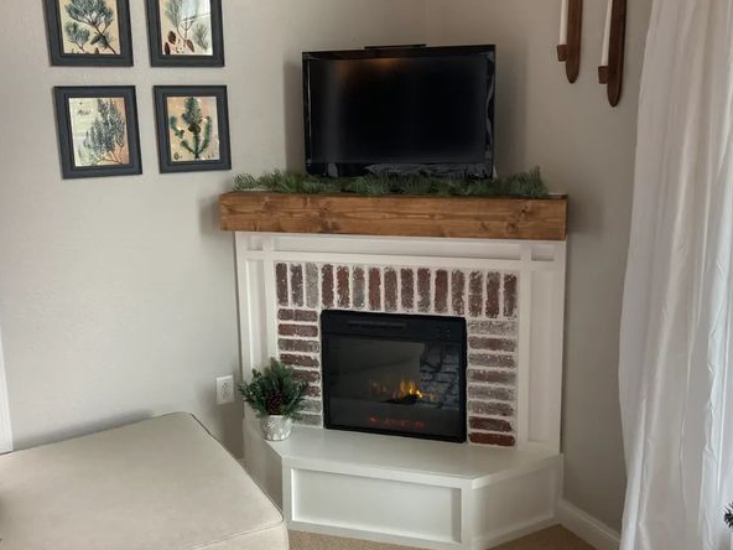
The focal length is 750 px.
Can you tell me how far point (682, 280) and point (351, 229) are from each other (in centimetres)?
121

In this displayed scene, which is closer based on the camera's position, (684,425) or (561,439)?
(684,425)

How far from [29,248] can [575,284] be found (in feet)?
6.43

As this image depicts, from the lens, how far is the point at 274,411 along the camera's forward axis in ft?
9.69

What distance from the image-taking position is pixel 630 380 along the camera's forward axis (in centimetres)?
227

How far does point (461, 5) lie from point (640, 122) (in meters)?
1.18

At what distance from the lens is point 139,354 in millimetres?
2984

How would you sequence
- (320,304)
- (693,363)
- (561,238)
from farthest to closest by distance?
(320,304) > (561,238) > (693,363)

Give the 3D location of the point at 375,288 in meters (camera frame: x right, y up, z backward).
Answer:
(0.04, -0.05, -2.95)

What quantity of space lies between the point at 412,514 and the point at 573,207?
1.25m

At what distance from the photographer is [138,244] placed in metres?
2.91

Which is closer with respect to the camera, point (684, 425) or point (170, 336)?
point (684, 425)

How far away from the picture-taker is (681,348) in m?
2.05

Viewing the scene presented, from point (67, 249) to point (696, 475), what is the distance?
2.22 meters

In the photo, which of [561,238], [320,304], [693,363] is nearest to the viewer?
[693,363]

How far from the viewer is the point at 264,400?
2.95 metres

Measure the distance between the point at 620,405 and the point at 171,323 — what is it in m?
1.73

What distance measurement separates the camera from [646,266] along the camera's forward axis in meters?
2.17

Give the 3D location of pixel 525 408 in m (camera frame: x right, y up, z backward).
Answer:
(0.60, -0.50, -2.85)

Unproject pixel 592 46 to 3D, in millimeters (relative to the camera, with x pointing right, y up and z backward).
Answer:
(748, 756, -2483)

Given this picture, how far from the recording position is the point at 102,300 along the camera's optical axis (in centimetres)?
288

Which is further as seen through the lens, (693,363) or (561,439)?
(561,439)

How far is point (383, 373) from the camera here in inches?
119
